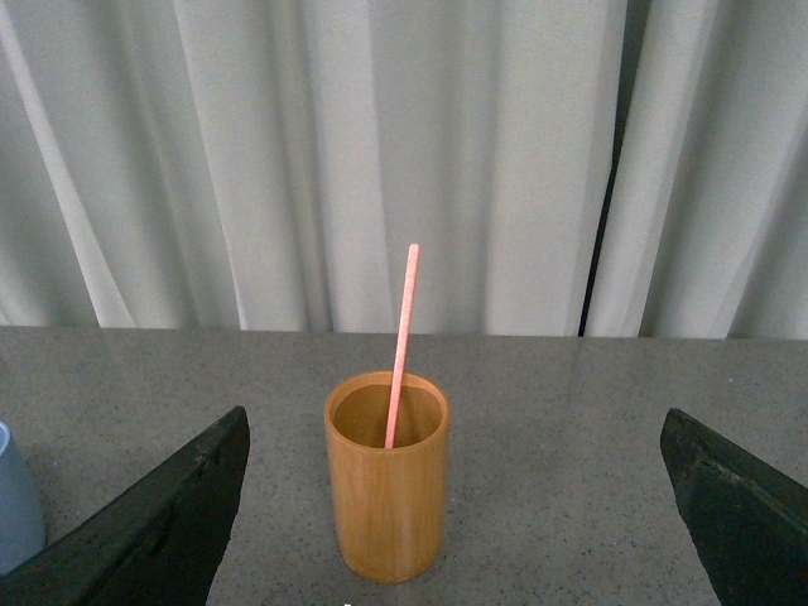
<question>Could you tell me whether the holder would fit into a gap 2 in wide?</question>
<answer>No.</answer>
<question>What would a ruler say the holder is, lengthwise? Reply in plain English.</question>
<answer>A ruler laid along the holder would read about 5.8 in.</answer>
<question>Give me the direct distance from the chopstick near column 400, row 342 to the holder near column 385, row 500. Reply in plain English.</question>
<answer>The 3D distance between the chopstick and the holder comes to 4.1 in.</answer>
<question>Please report the distance between the lens and the holder. Reply in plain English.</question>
<answer>The distance between the camera and the holder comes out to 12.2 in.</answer>
<question>What is the distance between the camera and the chopstick? Reply in plain English.</question>
<answer>In this image, the depth of the chopstick is roughly 13.8 in.</answer>
